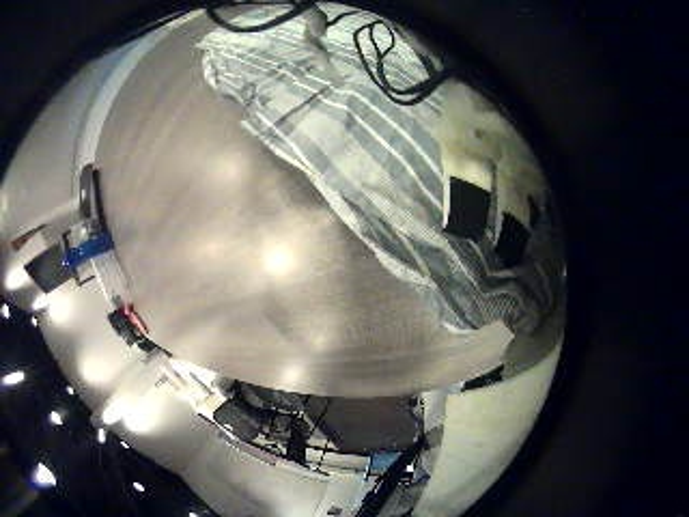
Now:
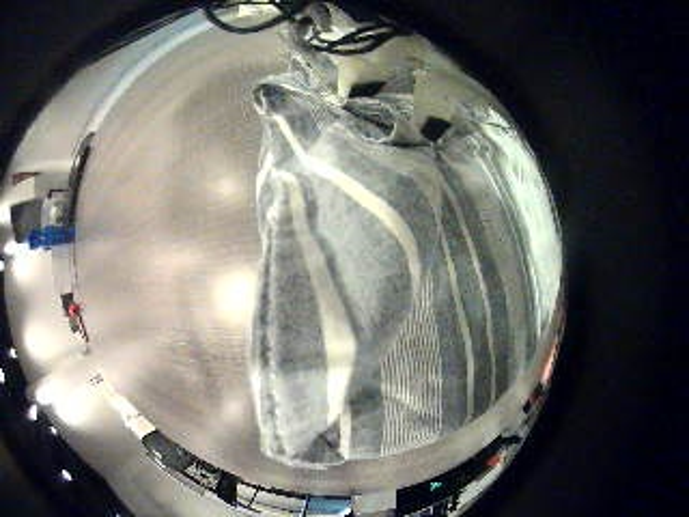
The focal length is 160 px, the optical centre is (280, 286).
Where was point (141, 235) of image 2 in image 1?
[208, 168]
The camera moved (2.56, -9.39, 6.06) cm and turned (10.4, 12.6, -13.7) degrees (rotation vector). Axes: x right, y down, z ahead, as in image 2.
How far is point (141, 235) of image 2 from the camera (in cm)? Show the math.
Match in image 1: (208, 168)
Lens distortion: too large to triangulate
Depth ≈ 10.3 cm
